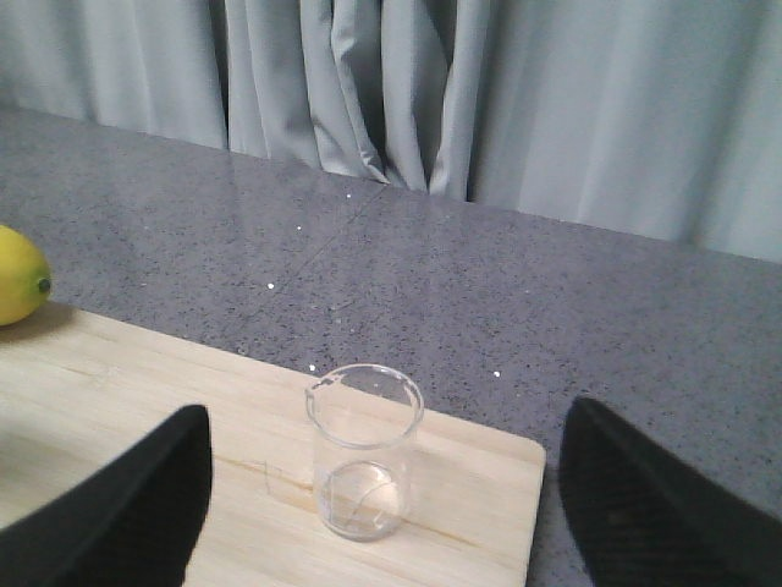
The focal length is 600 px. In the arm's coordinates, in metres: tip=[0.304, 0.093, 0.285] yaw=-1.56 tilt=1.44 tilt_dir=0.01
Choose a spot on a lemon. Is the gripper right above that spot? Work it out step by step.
Lemon: pixel (26, 275)
Where the gripper would land: below the picture
Error right in the picture ≈ -0.209 m
Error up in the picture ≈ 0.223 m
Picture right, in the arm's axes = (cos(yaw), sin(yaw)) = (cos(-1.56), sin(-1.56)) = (0.011, -1.000)
Picture up, in the arm's axes = (-sin(yaw), cos(yaw)) = (1.000, 0.011)
Move = error right · picture right + error up · picture up = -0.209 · (0.011, -1.000) + 0.223 · (1.000, 0.011) = (0.221, 0.211) m
New position = tip + move = (0.304, 0.093) + (0.221, 0.211) = (0.525, 0.304) m
Length of the move = √(0.221² + 0.211²) = 0.306 m
Lined up (within 0.02 m)? 0.306 ≥ 0.02, so no
